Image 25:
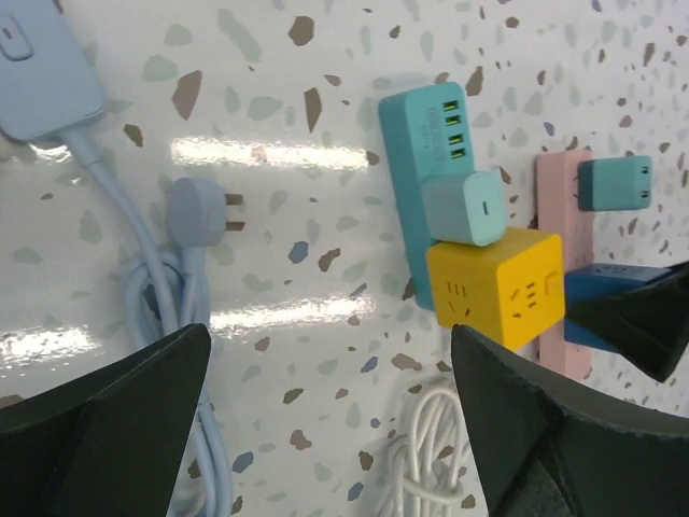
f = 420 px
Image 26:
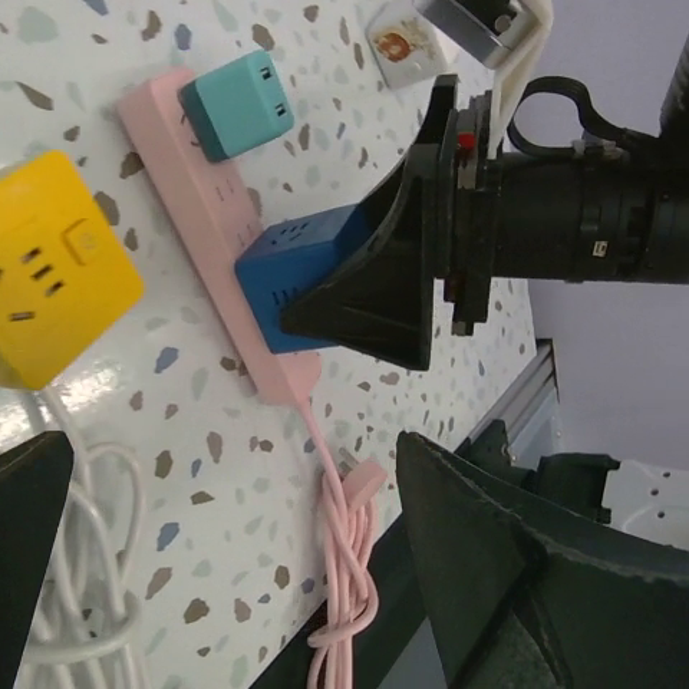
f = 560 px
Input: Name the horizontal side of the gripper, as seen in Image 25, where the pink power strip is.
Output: right
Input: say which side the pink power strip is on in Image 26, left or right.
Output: left
